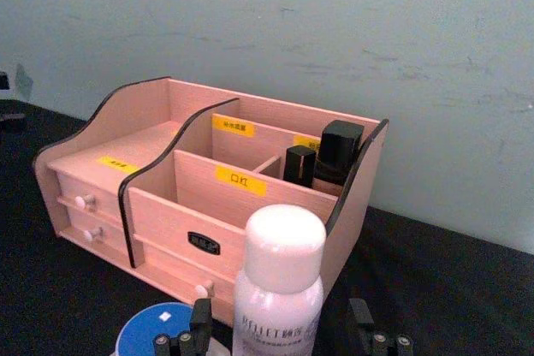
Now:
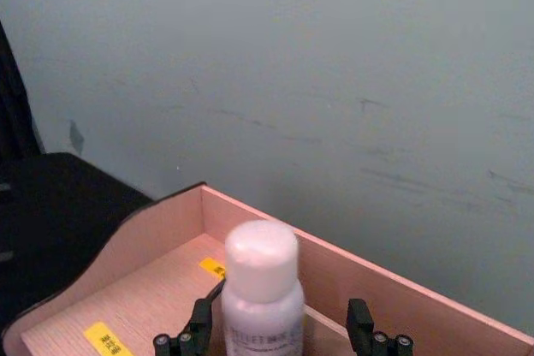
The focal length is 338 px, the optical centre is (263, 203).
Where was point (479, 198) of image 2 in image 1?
[359, 70]
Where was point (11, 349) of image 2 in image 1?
[40, 173]
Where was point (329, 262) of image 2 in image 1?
[266, 110]
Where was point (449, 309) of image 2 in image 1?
[338, 117]
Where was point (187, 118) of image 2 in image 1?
[144, 44]
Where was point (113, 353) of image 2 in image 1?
[122, 166]
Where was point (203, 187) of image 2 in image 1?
[169, 80]
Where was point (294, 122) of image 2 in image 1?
[235, 34]
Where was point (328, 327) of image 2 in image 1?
[267, 128]
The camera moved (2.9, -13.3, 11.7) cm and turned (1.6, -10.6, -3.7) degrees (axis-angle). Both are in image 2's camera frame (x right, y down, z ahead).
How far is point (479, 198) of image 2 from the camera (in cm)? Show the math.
In image 1: (359, 70)
Lens distortion: small
Corrected for the turn = (359, 70) rotated by (-1.6, 10.6, 3.7) degrees = (439, 80)
Parallax in y = 80 - 198 = -118 px
Pixels from centre = 80 - 203 = -123 px
Depth = (focal length * move down - pixels from centre * move ahead) / parallax = (338 * (-13.3) - (-123) * 11.7) / (-118) = (-4495.4 - (-1439.1)) / (-118) = -3056.3 / (-118) = 25.9 cm
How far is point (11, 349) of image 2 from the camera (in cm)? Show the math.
In image 1: (40, 173)
Lens distortion: small
Corrected for the turn = (40, 173) rotated by (-1.6, 10.6, 3.7) degrees = (123, 174)
Parallax in y = 174 - 349 = -175 px
Pixels from centre = 174 - 203 = -29 px
Depth = (focal length * move down - pixels from centre * move ahead) / parallax = (338 * (-13.3) - (-29) * 11.7) / (-175) = (-4495.4 - (-339.3)) / (-175) = -4156.1 / (-175) = 23.7 cm
